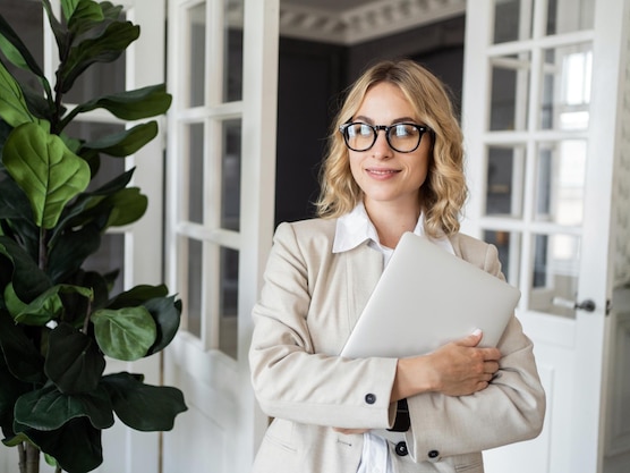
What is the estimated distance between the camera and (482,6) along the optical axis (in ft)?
9.92

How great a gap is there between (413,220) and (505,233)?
1.75 meters

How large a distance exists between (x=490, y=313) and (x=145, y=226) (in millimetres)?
1471

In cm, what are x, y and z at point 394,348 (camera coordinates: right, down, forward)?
(15, 21, 123)

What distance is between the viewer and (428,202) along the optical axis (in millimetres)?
1424

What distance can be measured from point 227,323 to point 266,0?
3.42 ft

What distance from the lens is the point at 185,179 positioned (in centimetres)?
238

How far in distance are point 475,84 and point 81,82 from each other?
1.75m

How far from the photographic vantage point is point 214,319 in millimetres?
2251

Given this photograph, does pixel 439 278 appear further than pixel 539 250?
No

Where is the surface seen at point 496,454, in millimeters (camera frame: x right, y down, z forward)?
(800, 958, 2942)

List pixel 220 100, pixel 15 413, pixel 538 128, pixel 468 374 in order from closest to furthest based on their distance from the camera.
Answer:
1. pixel 468 374
2. pixel 15 413
3. pixel 220 100
4. pixel 538 128

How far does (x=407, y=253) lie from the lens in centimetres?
119

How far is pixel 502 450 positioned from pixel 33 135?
7.75 ft

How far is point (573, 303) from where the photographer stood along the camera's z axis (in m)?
2.67

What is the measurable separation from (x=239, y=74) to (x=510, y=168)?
1.57m

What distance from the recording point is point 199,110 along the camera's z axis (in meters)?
2.24

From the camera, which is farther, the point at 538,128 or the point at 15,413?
the point at 538,128

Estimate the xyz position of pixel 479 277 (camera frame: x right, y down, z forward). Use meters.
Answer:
(0.30, 0.07, 1.22)

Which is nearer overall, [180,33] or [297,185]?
[180,33]

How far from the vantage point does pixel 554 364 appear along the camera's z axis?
274 centimetres

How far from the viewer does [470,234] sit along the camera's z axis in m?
3.11

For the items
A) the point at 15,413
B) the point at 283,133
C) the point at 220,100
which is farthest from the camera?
the point at 283,133
